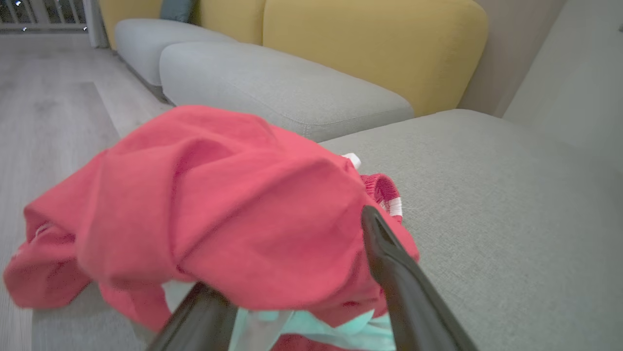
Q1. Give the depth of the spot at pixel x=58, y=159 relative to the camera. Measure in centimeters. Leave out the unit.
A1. 90.0

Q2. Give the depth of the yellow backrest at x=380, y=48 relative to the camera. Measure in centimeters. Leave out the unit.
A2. 95.9

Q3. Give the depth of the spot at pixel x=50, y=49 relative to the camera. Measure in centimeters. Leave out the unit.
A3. 237.7

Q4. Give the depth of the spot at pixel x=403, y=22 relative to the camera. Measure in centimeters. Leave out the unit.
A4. 86.5

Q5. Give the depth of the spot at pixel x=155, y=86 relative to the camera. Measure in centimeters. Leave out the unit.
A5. 140.6

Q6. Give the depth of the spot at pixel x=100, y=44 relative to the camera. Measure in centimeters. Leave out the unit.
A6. 261.5

